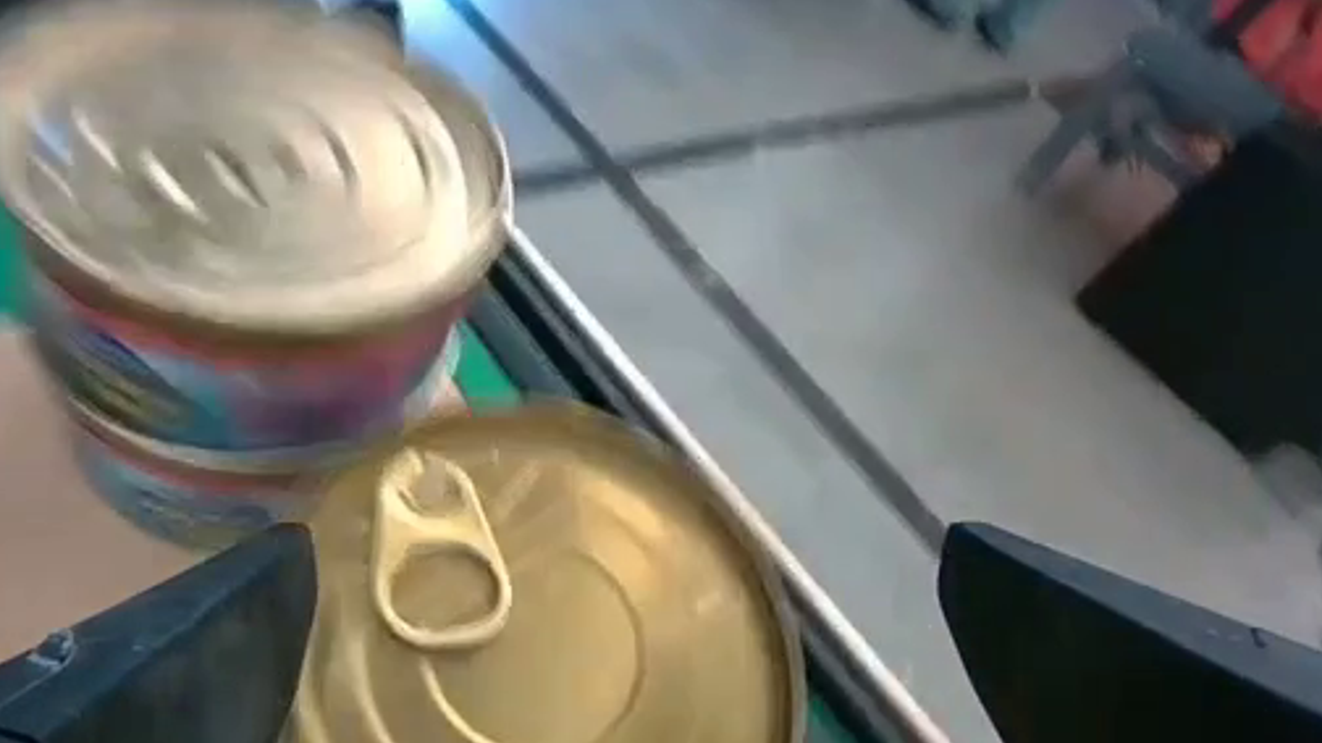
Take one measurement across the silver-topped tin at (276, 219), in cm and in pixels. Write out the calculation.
Real size ≈ 7.9 cm
Endpoints: (19, 219), (507, 219)
Size in pixels = 507 - 19 = 488 px
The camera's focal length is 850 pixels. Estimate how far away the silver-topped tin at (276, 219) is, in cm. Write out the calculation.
Distance from the camera = focal length × real size / size in pixels = 850 × 7.9 / 488 = 13.8 cm
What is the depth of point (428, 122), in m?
0.17
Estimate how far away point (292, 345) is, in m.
0.13
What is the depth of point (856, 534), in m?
1.62
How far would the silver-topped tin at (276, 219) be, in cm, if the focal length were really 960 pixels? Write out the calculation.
Distance from the camera = focal length × real size / size in pixels = 960 × 7.9 / 488 = 15.5 cm
